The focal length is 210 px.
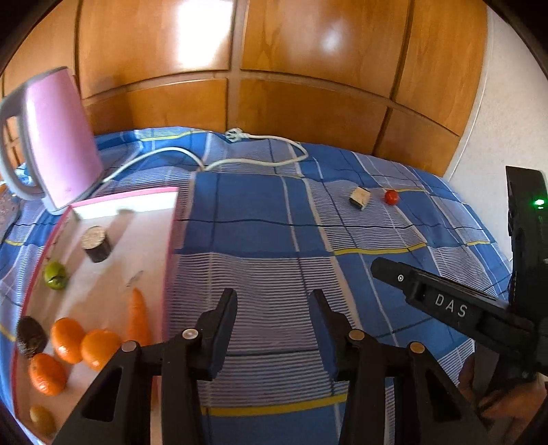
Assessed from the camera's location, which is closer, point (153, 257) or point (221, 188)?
point (153, 257)

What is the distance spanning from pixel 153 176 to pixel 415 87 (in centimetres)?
63.3

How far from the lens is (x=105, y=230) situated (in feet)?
0.676

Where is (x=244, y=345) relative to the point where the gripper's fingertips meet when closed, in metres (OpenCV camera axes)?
(-0.022, 0.050, 0.021)

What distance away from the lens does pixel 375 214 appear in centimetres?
30.6

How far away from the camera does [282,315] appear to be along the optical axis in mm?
176

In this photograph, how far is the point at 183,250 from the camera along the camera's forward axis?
20.9 centimetres

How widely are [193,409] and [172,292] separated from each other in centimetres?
14.6

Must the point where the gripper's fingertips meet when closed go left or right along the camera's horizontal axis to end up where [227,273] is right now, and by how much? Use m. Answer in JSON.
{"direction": "left", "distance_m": 0.042}

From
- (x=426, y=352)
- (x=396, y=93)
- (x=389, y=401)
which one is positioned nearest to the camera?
(x=426, y=352)

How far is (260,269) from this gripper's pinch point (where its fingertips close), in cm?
7.8

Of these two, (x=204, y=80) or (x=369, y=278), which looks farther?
(x=204, y=80)

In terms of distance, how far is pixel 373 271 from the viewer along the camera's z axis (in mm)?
165

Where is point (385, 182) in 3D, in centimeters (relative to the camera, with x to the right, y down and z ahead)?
(23.8, -11.8, 38.3)

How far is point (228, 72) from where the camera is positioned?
1.047 feet

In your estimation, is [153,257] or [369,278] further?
[369,278]

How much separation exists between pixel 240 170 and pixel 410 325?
1.030 ft

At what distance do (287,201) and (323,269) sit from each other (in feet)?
0.369

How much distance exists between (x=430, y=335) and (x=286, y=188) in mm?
270

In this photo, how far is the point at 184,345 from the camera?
2.72 inches

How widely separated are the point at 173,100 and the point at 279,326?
45.1 centimetres

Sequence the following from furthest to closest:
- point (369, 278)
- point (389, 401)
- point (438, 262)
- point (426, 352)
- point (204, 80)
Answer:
point (204, 80) > point (438, 262) > point (369, 278) > point (389, 401) > point (426, 352)

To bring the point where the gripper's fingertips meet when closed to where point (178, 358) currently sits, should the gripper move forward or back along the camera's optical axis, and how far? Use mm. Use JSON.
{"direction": "back", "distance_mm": 69}

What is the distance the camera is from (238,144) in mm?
388

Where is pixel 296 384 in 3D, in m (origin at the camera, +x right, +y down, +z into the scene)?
(0.019, 0.111, 0.132)

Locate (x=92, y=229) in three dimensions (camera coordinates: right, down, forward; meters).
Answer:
(-0.200, -0.010, 0.171)

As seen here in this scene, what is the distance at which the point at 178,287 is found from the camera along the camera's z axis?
0.582 ft
